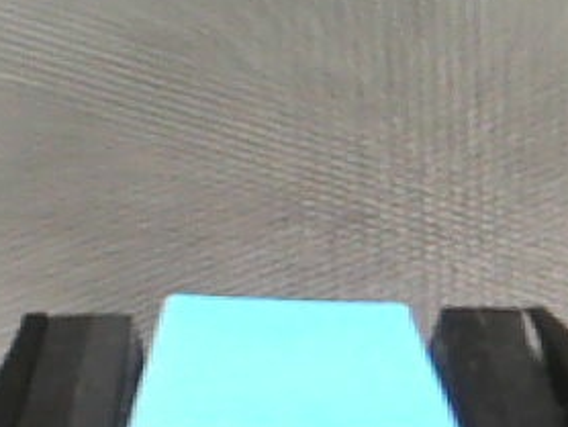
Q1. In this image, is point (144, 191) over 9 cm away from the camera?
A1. yes

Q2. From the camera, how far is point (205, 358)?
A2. 9.8 cm

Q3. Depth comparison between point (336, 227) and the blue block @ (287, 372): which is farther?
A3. point (336, 227)

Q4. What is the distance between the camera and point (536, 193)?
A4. 17.5 cm

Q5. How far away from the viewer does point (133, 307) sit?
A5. 18.0 cm

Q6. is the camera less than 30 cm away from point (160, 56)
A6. yes

